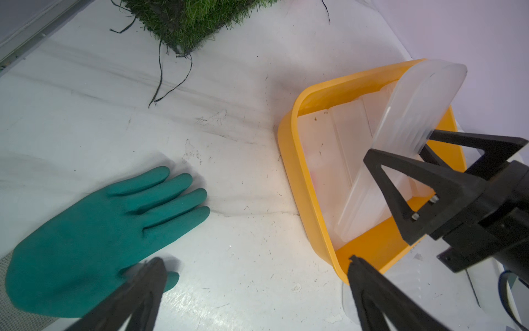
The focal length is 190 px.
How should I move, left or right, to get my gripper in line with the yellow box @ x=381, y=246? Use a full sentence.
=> Compared with the jaws, the yellow box is off to the right.
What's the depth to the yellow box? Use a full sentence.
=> The yellow box has a depth from the camera of 277 millimetres.
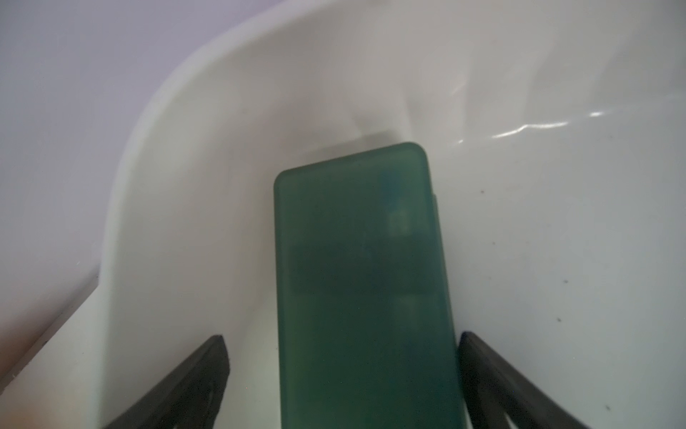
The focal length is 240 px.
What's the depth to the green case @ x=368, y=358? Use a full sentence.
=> The green case has a depth from the camera of 84 millimetres.
